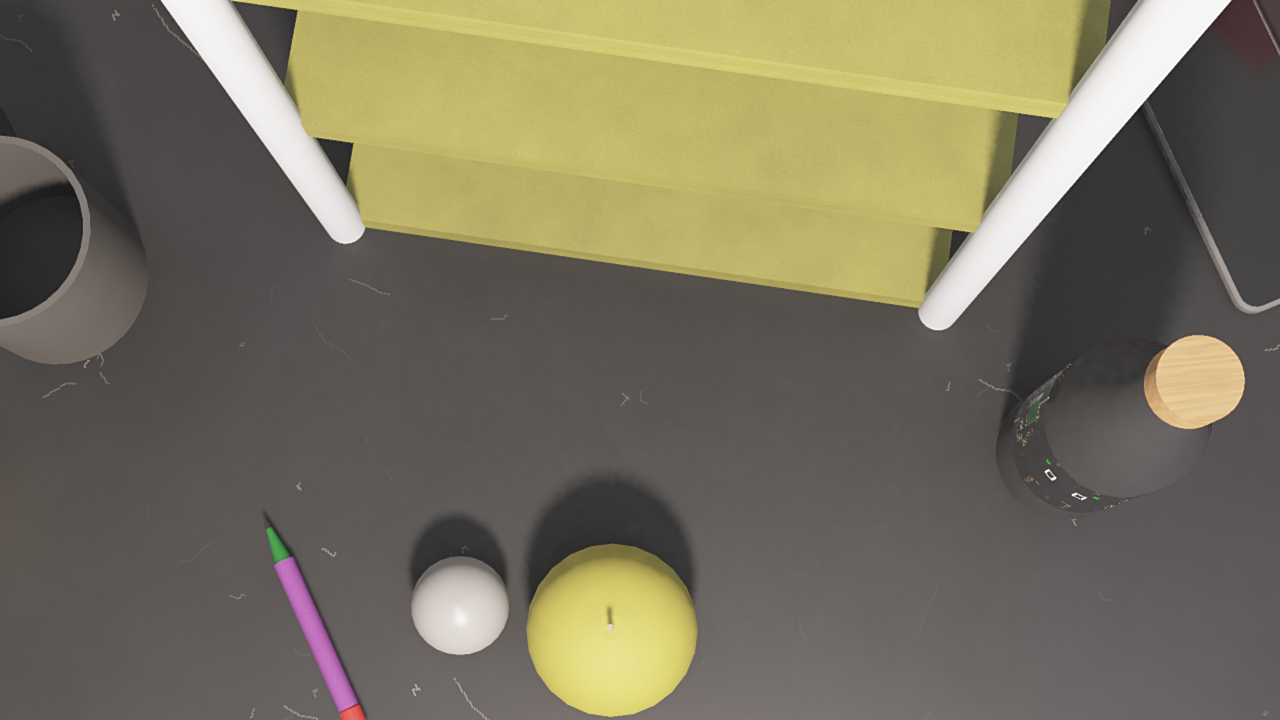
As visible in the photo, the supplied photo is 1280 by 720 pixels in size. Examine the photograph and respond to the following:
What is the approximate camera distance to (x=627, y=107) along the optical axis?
2.485 ft

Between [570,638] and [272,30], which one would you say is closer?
[570,638]

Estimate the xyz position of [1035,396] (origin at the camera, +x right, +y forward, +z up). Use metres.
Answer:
(0.165, 0.840, -0.015)

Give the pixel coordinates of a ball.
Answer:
[460, 605]

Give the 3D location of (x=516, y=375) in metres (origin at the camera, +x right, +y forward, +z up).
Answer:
(-0.056, 0.917, -0.007)

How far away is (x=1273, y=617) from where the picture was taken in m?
0.899

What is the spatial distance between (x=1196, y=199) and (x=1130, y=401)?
0.767ft

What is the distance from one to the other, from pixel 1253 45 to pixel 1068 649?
0.960 feet

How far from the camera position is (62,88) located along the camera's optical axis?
93.9 centimetres

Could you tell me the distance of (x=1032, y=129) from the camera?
0.934 metres

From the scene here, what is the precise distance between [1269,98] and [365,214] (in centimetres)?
41.9

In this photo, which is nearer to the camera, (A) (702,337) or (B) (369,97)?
(B) (369,97)

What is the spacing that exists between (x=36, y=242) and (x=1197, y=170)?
53.5 cm

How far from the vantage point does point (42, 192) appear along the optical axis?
918mm

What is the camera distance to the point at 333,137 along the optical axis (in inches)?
30.25

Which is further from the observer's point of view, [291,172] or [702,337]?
[702,337]

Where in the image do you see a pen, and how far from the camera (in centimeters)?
[314,629], 89.0 centimeters

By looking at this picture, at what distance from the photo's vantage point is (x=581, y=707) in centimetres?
85.1

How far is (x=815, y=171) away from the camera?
753mm
